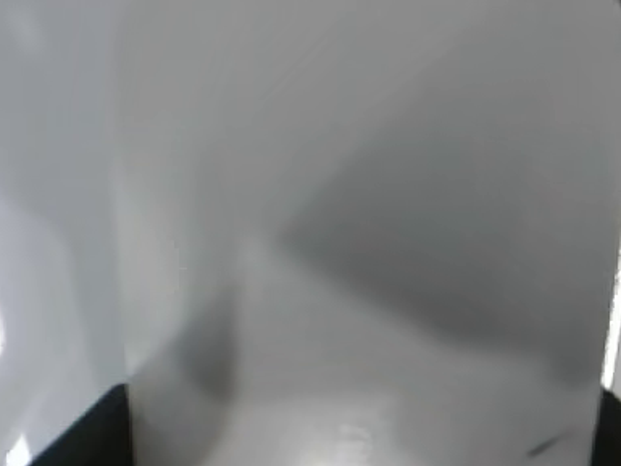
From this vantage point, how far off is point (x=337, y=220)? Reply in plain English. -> The camera is 9.3 centimetres from point (x=337, y=220).
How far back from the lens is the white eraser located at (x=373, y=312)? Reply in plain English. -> The white eraser located at (x=373, y=312) sits about 9.5 centimetres away.
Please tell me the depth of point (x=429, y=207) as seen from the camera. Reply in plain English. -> It's 9.1 centimetres away.
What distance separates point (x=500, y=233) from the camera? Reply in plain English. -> It's roughly 9.1 centimetres from the lens.
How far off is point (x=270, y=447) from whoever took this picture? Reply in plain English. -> Depth: 10.2 centimetres.
